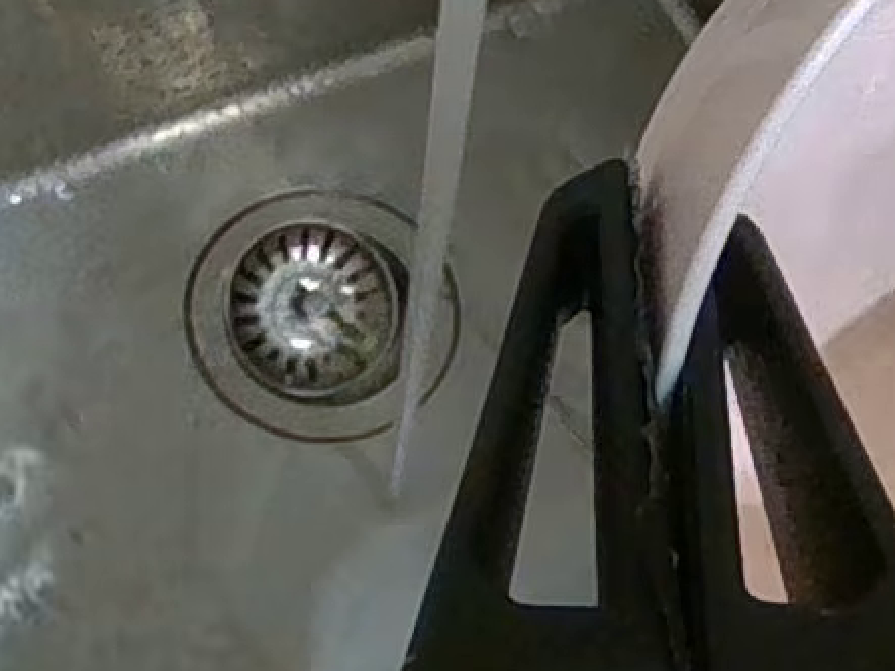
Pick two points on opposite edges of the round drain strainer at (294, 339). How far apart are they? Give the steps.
Actual size ≈ 11.1 cm
Edge pixels: (286, 433), (307, 192)
Apparent size = sqrt((307 - 286)^2 + (433 - 192)^2) = 242 px
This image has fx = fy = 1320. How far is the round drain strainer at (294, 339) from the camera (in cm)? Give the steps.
Distance from the camera = focal length * actual size / apparent size = 1320 * 11.1 / 242 = 60.5 cm
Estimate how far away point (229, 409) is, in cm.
55.4
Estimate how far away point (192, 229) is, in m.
0.579
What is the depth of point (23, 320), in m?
0.550
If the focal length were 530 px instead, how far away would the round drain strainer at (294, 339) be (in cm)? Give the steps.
Distance from the camera = focal length * actual size / apparent size = 530 * 11.1 / 242 = 24.3 cm
